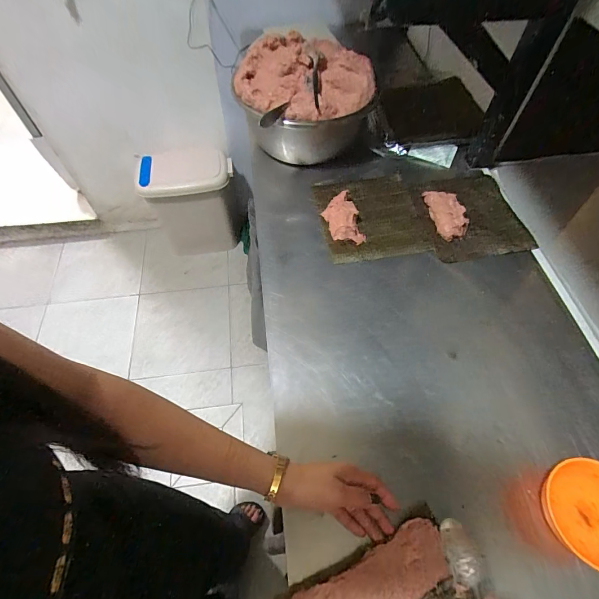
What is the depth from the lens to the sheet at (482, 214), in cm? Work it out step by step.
Opposite edges: (411, 188), (537, 247)
Actual size across the view ≈ 26.0 cm
Apparent size = √((537 - 411)² + (247 - 188)²) = 139 px
Focal length ≈ 340 px
Distance = focal length × actual size / apparent size = 340 × 26.0 / 139 = 63.6 cm
